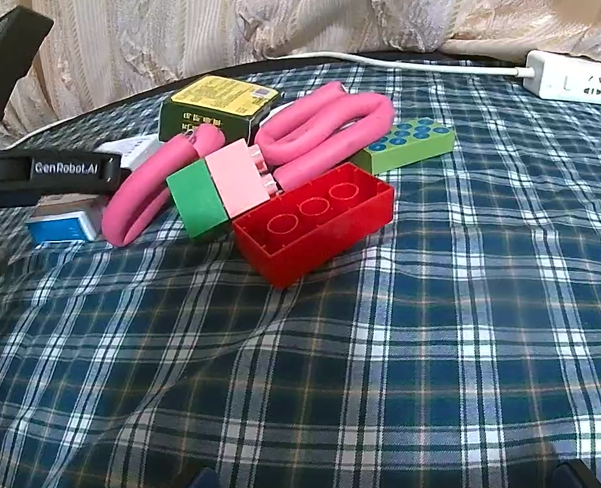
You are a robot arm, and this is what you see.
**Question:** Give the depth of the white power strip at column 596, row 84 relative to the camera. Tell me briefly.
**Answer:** Around 298 millimeters.

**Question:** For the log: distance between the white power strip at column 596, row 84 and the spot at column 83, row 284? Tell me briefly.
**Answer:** About 450 millimeters apart.

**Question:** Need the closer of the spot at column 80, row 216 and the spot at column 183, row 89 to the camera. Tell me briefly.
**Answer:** It's the spot at column 80, row 216.

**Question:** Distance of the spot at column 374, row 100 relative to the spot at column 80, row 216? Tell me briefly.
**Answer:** About 183 millimeters apart.

